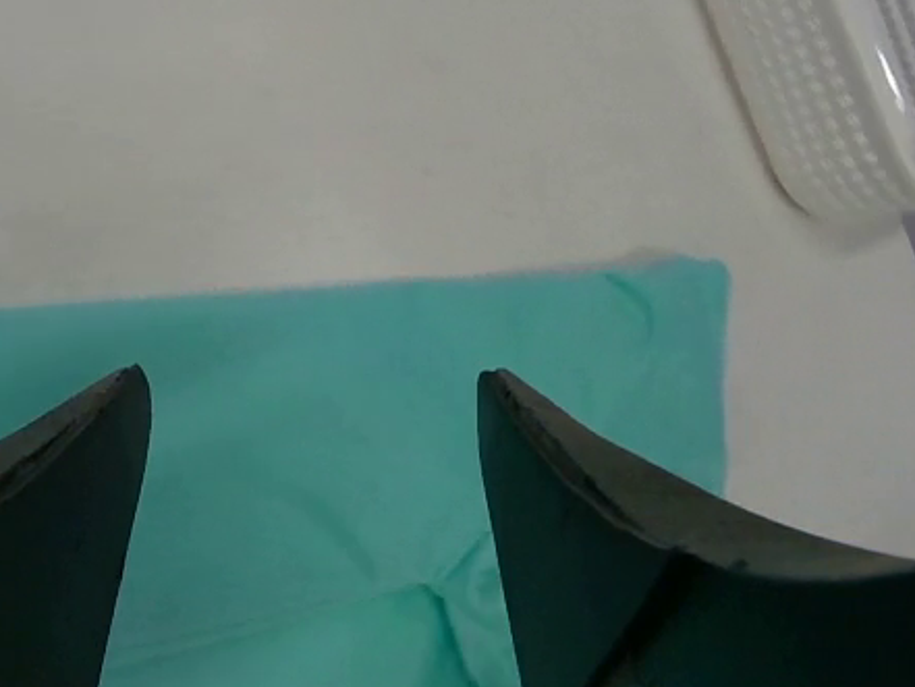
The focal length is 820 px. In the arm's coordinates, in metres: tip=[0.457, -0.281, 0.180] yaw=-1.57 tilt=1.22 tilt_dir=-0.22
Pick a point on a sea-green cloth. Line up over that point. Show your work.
Sea-green cloth: pixel (312, 629)
Spot straight below the gripper: (100, 445)
Gap right in the picture: about 0.085 m
Gap up in the picture: about -0.064 m
Picture right, in the arm's axes = (cos(yaw), sin(yaw)) = (cos(-1.57), sin(-1.57)) = (0.001, -1.000)
Picture up, in the arm's axes = (-sin(yaw), cos(yaw)) = (1.000, 0.001)
Move = gap right * picture right + gap up * picture up = 0.085 * (0.001, -1.000) + (-0.064) * (1.000, 0.001) = (-0.064, -0.085) m
Target = tip + move = (0.457, -0.281) + (-0.064, -0.085) = (0.393, -0.366) m
Distance to move = sqrt((-0.064)^2 + (-0.085)^2) = 0.106 m
Lined up already (within 0.02 m)? 0.106 >= 0.02, so no
